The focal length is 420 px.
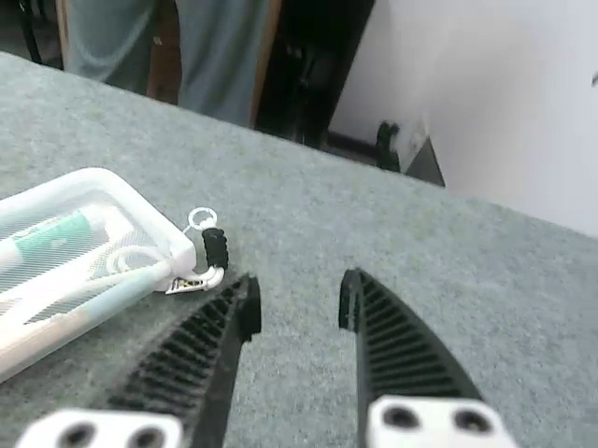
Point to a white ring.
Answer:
(198, 220)

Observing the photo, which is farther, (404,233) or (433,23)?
(433,23)

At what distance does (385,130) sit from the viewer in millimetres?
1641

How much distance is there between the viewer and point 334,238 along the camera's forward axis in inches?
15.61

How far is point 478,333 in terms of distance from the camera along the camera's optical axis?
361 millimetres

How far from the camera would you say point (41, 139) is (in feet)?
1.265

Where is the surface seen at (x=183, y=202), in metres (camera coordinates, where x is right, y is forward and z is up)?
(-0.099, 0.377, 0.015)

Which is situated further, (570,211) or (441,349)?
(570,211)

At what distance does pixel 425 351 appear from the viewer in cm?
9.0

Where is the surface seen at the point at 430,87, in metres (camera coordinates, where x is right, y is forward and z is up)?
(0.471, 1.472, 0.457)

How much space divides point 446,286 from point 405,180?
150 millimetres

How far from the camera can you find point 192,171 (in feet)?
1.343

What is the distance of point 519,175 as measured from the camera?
875 millimetres

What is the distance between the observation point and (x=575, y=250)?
19.10 inches

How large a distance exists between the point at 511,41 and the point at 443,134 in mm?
313

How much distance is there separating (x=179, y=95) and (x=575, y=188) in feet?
2.596

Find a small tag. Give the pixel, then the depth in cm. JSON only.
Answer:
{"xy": [192, 286], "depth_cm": 31.9}

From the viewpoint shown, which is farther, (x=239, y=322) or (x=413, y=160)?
(x=413, y=160)

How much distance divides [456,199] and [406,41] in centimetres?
116.1
